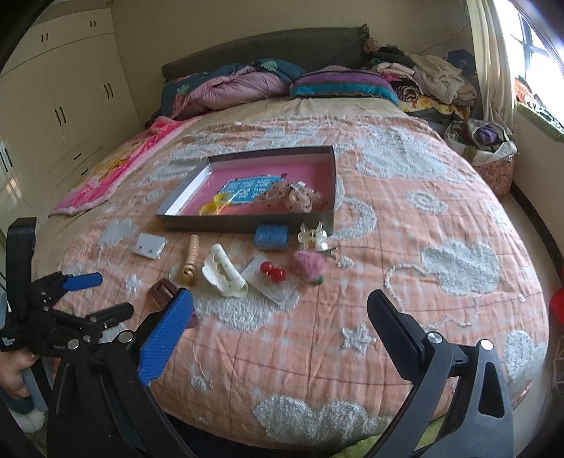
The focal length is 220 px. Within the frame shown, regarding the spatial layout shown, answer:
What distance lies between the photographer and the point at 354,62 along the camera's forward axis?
1.417 meters

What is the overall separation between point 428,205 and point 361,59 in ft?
6.299

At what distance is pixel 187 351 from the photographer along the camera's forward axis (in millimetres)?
203

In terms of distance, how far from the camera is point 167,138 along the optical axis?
0.909 m

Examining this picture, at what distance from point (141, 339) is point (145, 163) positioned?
87.1 centimetres

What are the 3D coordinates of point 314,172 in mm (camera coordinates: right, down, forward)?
(69, -117, 413)

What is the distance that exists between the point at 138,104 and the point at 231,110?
2100 millimetres

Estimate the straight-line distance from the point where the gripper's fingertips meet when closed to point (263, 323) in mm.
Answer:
113

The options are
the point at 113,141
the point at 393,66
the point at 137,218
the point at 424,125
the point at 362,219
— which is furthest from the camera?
the point at 113,141

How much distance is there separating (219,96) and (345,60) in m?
1.215

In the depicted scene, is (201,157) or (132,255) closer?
(132,255)

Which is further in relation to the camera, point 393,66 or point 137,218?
point 393,66

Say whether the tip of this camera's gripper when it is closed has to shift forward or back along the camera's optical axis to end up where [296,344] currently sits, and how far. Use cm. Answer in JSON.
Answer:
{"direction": "forward", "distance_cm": 6.8}

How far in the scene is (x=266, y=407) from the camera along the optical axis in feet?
0.521

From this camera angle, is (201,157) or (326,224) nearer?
(326,224)

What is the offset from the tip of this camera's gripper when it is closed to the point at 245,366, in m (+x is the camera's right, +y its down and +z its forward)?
(-0.036, 0.100, 0.057)

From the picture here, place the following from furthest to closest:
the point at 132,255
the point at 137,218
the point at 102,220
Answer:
the point at 102,220, the point at 137,218, the point at 132,255

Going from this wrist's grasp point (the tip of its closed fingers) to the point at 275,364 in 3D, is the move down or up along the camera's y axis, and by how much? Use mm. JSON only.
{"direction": "down", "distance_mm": 95}

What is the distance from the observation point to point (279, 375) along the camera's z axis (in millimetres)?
177

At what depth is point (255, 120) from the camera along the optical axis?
825 mm

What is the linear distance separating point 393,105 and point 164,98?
57.56 inches

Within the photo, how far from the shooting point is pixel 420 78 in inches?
40.88

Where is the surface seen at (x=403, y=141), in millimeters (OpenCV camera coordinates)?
(347, -255, 497)

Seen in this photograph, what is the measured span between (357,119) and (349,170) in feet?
1.241

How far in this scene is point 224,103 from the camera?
3.940 feet

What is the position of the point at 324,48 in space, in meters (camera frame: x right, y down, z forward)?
(0.399, -1.648, 1.391)

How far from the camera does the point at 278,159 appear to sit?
1.513 feet
